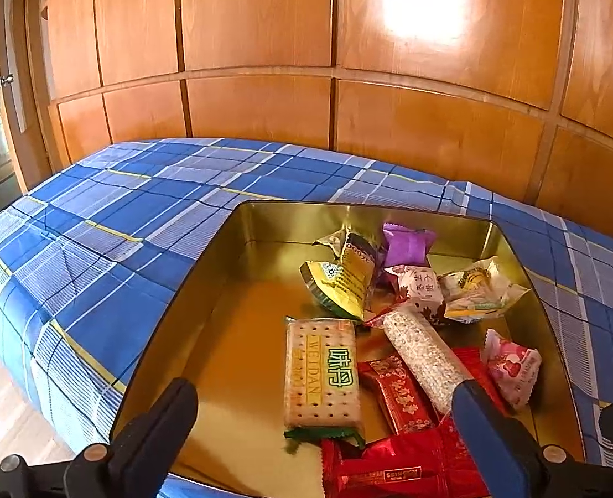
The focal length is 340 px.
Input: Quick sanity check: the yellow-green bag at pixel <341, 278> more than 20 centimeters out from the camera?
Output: Yes.
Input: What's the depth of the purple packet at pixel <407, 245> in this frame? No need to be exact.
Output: 31 centimeters.
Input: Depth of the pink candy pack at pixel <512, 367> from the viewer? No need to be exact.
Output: 20 centimeters.
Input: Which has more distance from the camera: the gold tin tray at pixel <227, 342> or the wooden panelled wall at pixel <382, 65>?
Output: The wooden panelled wall.
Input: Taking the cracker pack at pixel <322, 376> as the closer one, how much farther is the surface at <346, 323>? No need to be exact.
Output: 4 centimeters.
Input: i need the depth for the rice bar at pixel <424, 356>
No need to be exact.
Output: 21 centimeters.
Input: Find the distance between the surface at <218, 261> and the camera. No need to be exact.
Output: 31 centimeters.
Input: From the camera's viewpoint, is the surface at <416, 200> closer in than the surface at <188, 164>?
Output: Yes.
